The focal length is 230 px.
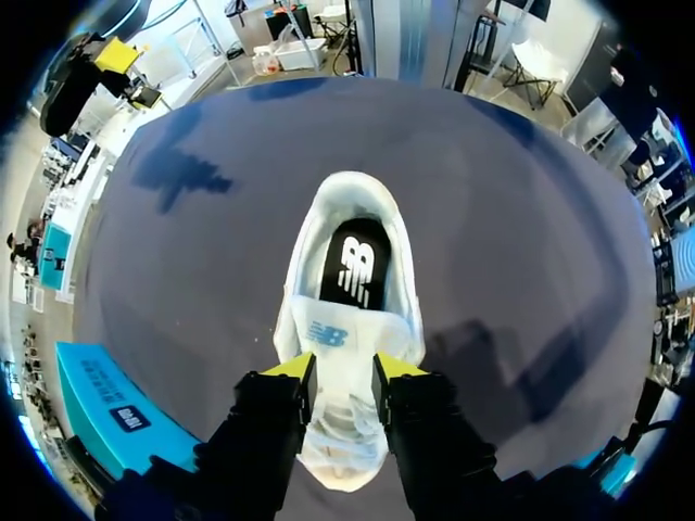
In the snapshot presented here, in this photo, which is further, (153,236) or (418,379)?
(153,236)

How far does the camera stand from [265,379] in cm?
8.4

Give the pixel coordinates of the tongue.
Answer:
[330, 333]

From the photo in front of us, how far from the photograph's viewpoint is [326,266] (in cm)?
20.0

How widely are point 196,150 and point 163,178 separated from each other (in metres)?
0.089

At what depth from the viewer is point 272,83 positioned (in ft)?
1.128

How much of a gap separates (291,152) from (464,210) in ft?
0.781

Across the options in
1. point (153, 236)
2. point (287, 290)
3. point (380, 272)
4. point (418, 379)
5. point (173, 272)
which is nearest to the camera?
point (418, 379)

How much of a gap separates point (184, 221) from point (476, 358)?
42.8 cm

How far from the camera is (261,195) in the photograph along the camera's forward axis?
10.78 inches

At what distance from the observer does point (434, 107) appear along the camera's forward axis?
11.16 inches

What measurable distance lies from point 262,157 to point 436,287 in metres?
0.285

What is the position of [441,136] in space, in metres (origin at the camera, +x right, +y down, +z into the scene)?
(0.136, -0.184, 0.269)

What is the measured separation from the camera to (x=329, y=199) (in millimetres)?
156

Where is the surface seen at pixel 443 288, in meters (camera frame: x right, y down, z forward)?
(0.102, 0.024, 0.225)

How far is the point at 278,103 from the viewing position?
0.320 meters

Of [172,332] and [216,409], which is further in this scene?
[172,332]

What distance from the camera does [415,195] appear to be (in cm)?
25.1
